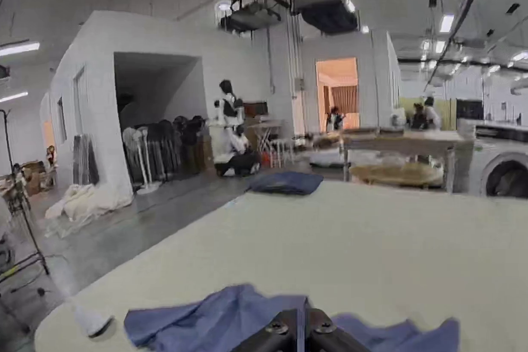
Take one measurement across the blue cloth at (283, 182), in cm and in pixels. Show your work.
Actual size: about 28.0 cm
Opposite edges: (254, 180), (318, 185)
Size in the image = sqrt((318 - 254)^2 + (185 - 180)^2) = 64 px
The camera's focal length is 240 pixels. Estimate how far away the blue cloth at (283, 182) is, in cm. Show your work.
Distance from the camera = focal length * actual size / size in the image = 240 * 28.0 / 64 = 105.0 cm
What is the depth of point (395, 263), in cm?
49.3
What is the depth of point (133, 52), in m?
2.958
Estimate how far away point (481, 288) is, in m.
0.378
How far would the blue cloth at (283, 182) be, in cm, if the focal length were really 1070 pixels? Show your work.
Distance from the camera = focal length * actual size / size in the image = 1070 * 28.0 / 64 = 468.1 cm
